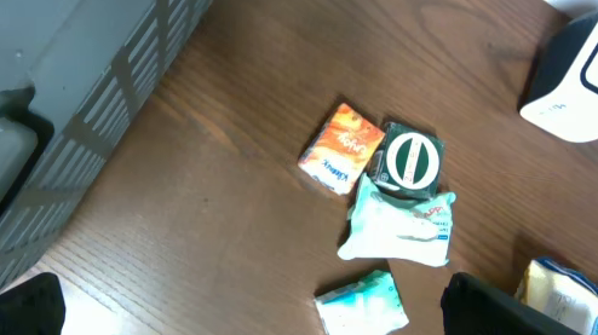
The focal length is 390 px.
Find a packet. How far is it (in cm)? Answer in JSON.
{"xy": [401, 227], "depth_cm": 36.5}
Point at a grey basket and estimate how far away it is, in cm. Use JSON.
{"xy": [95, 67], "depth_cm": 10.8}
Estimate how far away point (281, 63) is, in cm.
40.3
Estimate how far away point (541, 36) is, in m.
0.463
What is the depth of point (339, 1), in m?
0.423
